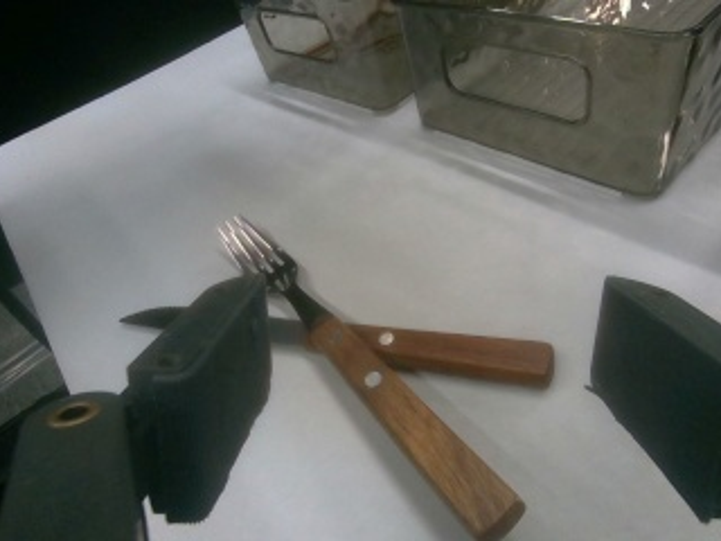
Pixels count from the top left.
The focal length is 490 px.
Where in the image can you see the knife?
column 460, row 350
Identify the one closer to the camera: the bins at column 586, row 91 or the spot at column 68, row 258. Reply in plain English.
Of the bins at column 586, row 91 and the spot at column 68, row 258, the camera is closer to the bins at column 586, row 91.
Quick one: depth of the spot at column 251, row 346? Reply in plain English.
Looking through the camera, the spot at column 251, row 346 is about 87 millimetres away.
